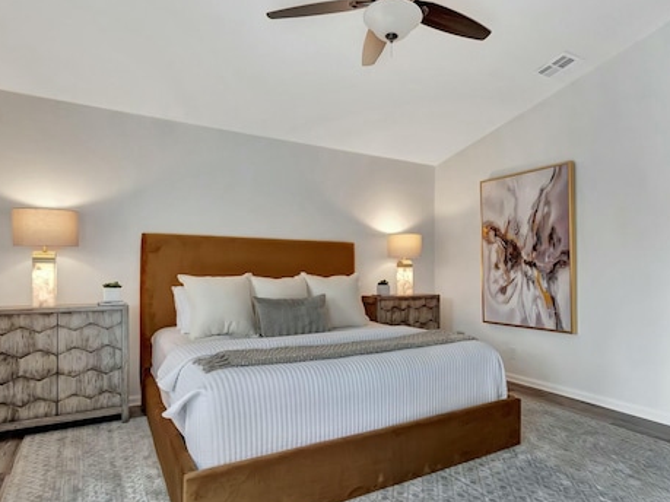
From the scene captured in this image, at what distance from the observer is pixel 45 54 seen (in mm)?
3272

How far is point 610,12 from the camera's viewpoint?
10.3 ft

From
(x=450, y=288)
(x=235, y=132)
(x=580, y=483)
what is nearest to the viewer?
(x=580, y=483)

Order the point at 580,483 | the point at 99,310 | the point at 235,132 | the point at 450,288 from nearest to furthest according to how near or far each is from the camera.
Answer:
the point at 580,483 < the point at 99,310 < the point at 235,132 < the point at 450,288

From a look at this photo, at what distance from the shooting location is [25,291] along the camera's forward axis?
11.8 ft

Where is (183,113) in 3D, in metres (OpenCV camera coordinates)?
(-1.30, -1.19, 4.06)

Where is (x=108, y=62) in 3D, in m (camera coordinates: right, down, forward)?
(-1.59, -1.33, 3.37)

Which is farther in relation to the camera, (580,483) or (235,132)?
(235,132)

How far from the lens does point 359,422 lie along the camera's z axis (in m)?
2.29

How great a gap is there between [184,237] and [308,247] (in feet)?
3.96

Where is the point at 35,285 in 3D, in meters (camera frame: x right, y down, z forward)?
(-2.16, 0.26, 3.42)

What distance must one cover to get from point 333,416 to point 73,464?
5.55 ft

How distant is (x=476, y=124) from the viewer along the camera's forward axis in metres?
4.67

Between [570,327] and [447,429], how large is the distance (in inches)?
80.3

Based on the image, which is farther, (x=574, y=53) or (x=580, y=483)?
(x=574, y=53)

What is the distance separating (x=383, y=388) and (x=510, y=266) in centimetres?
264

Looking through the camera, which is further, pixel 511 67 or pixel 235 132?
pixel 235 132

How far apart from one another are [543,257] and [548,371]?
3.57 ft

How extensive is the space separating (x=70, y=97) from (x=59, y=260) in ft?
4.22

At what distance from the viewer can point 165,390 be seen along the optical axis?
2.54m

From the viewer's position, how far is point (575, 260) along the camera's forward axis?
3.86m

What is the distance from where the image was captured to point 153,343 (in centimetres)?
371

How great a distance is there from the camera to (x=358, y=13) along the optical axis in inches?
120
